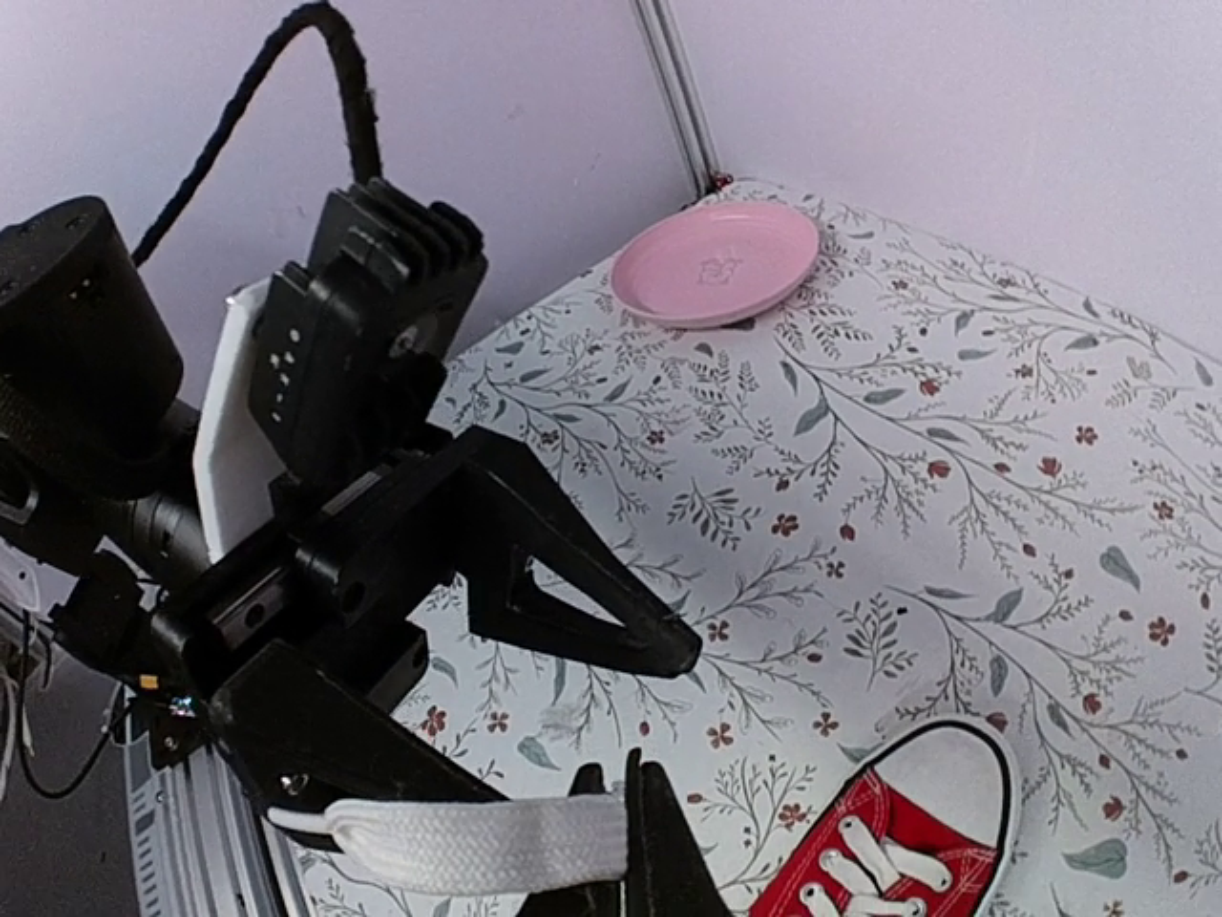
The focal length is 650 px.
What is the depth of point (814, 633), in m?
0.333
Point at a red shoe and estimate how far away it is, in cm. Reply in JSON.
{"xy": [913, 839], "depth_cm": 21.2}
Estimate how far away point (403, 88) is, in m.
0.546
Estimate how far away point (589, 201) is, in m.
0.722
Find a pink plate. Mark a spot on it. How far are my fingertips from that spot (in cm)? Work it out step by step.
Where the fingertips would meet: pixel (622, 787), depth ≈ 9.3 cm
Pink plate: pixel (715, 266), depth ≈ 59.5 cm
Forward = object depth - fingertip depth = 59.5 - 9.3 = 50.2 cm
Right of the fingertips ≈ 9.5 cm
Down from the fingertips ≈ -23.0 cm
Distance = √(forward² + right² + down²) = √(50.2² + 9.5² + (-23.0)²) = 56.0 cm
